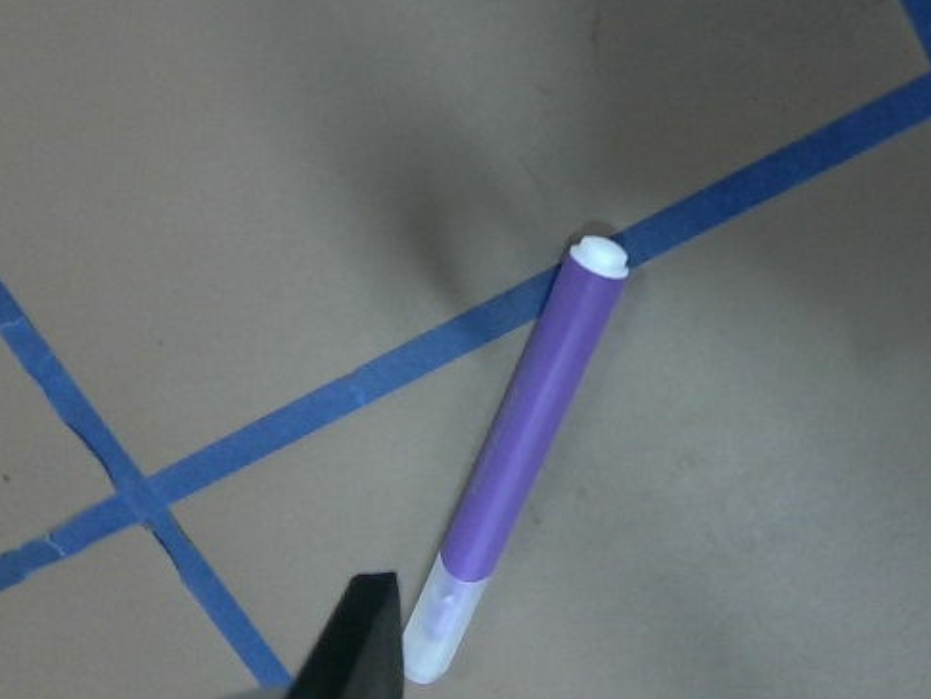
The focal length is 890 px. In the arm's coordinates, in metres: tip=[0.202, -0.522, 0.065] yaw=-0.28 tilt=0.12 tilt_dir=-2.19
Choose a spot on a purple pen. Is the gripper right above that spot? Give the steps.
Purple pen: pixel (594, 270)
Where the gripper would land: (657, 425)
Gap right in the image ≈ -0.015 m
Gap up in the image ≈ 0.046 m
Image right, in the arm's axes = (cos(yaw), sin(yaw)) = (cos(-0.28), sin(-0.28)) = (0.961, -0.276)
Image up, in the arm's axes = (-sin(yaw), cos(yaw)) = (0.276, 0.961)
Move = gap right × image right + gap up × image up = -0.015 × (0.961, -0.276) + 0.046 × (0.276, 0.961) = (-0.002, 0.048) m
Goal = tip + move = (0.202, -0.522) + (-0.002, 0.048) = (0.200, -0.474) m
Distance to move = √((-0.002)² + 0.048²) = 0.048 m
Lined up (within 0.02 m)? 0.048 ≥ 0.02, so no
